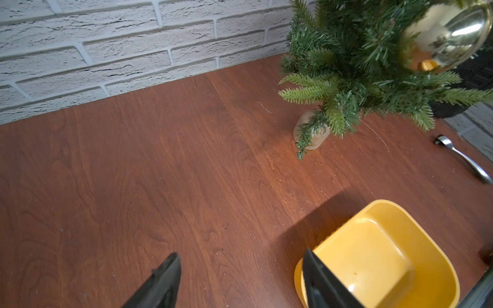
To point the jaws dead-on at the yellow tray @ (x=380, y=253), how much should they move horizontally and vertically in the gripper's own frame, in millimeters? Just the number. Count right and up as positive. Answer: 270, -219
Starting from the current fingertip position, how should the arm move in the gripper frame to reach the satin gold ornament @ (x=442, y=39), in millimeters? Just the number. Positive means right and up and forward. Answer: 168, 107, 111
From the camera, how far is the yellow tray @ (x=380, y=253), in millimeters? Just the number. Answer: 337
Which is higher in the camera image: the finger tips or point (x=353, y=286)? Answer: the finger tips
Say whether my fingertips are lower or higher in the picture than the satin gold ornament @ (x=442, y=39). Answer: lower
